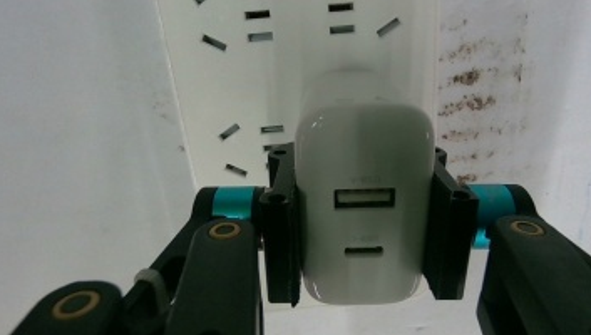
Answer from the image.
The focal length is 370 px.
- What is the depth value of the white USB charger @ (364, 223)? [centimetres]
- ~8.9 centimetres
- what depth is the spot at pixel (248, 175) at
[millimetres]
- ~128 millimetres
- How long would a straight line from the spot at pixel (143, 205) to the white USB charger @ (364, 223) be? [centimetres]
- ~11.4 centimetres
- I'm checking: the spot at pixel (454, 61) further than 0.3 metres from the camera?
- Nope
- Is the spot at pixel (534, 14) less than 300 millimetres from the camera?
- Yep
